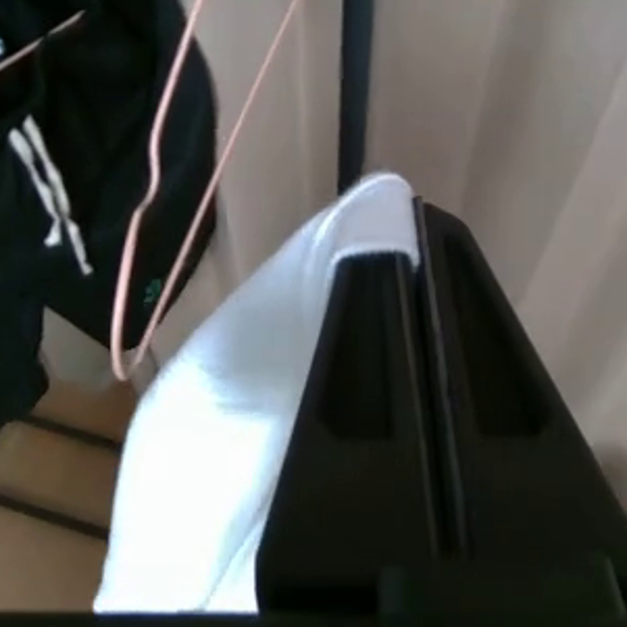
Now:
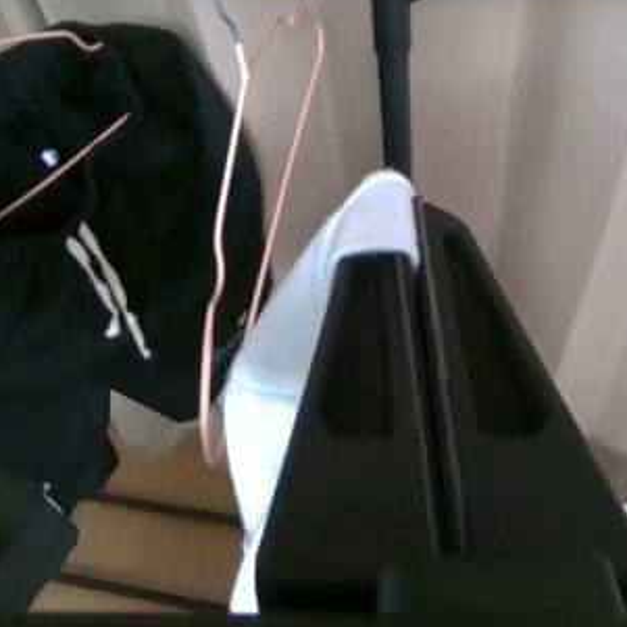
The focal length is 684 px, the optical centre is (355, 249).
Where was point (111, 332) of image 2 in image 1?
[51, 240]
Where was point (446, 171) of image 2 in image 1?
[415, 127]
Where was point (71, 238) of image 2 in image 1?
[15, 131]
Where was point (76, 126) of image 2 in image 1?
[25, 17]
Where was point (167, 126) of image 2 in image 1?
[128, 32]
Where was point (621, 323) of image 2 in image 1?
[569, 306]
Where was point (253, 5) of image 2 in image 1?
out of view
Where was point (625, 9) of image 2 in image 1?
out of view
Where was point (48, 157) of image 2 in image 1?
out of view
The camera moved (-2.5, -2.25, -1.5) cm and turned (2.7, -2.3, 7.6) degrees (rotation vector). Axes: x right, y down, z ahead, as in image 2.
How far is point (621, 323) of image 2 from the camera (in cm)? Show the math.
Same point in image 1: (569, 306)
Lens distortion: small
With the camera's turn undone = (569, 306) rotated by (-2.7, 2.3, -7.6) degrees = (608, 308)
Shift in y = 308 - 323 = -15 px
Pixels from centre = 308 - 249 = 59 px
Depth = (focal length · move down - pixels from centre · move ahead) / shift = (684 · (-2.25) - 59 · (-1.5)) / (-15) = (-1539 - (-88.5)) / (-15) = -1450.5 / (-15) = 96.7 cm
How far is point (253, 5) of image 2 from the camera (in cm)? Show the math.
Same point in image 1: out of view, so can't triangulate
Depth ≈ 68.9 cm
